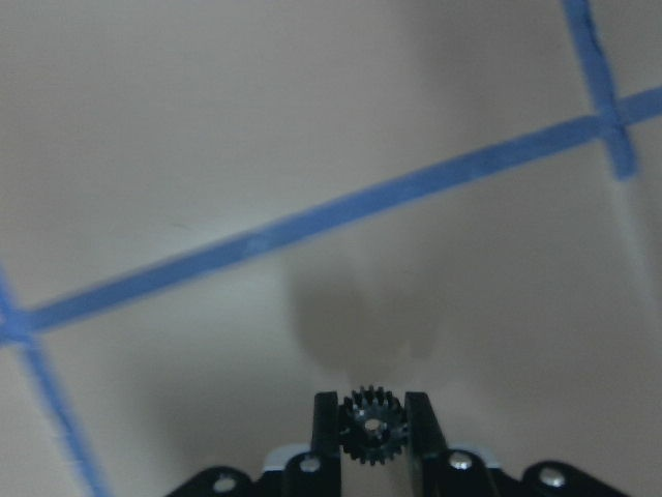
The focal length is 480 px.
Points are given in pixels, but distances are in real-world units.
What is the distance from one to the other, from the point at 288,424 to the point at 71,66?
6.21 inches

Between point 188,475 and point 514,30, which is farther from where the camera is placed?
point 188,475

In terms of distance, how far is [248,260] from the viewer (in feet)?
0.600

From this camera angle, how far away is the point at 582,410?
0.187 metres

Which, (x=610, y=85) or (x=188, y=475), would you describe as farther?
(x=188, y=475)

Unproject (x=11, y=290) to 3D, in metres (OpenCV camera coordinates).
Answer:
(-0.126, 0.016, 0.187)

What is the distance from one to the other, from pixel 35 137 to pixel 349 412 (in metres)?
0.152

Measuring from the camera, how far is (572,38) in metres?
0.170

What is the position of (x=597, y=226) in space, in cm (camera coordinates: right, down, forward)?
(9.8, -0.9, 17.8)

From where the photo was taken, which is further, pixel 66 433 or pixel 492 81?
pixel 66 433

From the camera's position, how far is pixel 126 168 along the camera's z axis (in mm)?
180

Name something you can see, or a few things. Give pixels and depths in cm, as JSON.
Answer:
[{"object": "small black toothed gear", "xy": [370, 427], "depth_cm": 13.8}]

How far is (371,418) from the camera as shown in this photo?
141 mm

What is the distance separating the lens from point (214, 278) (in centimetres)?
18.4

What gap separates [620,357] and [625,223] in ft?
0.170

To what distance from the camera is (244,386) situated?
18.9 centimetres

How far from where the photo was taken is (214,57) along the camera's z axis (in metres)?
0.174

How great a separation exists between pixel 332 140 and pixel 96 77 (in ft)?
0.294
